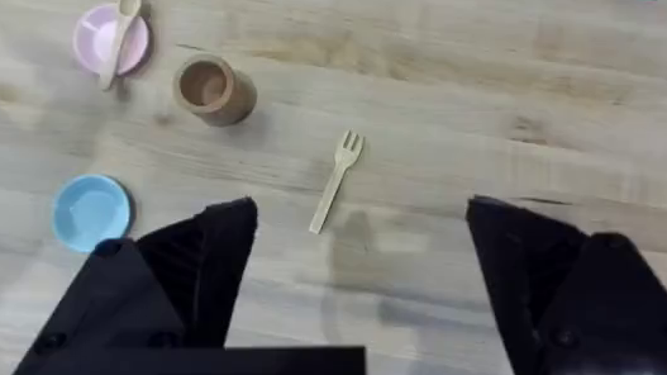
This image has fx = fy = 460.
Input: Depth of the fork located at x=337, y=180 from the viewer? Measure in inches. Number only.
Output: 18.8
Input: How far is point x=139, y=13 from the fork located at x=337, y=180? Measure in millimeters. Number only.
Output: 274
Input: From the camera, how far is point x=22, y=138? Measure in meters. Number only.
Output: 0.507
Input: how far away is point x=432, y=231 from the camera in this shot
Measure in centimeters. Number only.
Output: 47.1
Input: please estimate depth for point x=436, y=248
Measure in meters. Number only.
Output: 0.469
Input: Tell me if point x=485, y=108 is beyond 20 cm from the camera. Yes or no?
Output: Yes
